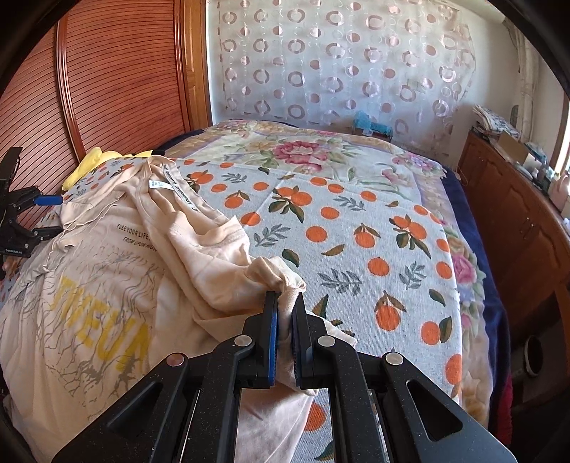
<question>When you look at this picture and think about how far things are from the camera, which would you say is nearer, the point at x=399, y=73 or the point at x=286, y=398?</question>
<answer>The point at x=286, y=398.</answer>
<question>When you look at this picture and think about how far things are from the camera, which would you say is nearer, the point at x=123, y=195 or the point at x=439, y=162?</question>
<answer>The point at x=123, y=195.</answer>
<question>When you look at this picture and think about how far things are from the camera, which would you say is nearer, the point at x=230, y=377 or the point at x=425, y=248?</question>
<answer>The point at x=230, y=377.</answer>
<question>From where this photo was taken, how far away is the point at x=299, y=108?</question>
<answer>About 162.2 centimeters.</answer>
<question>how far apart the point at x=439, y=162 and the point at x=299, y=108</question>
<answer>About 129.0 centimeters.</answer>
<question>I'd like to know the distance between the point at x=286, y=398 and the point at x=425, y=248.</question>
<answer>About 18.9 centimeters.</answer>
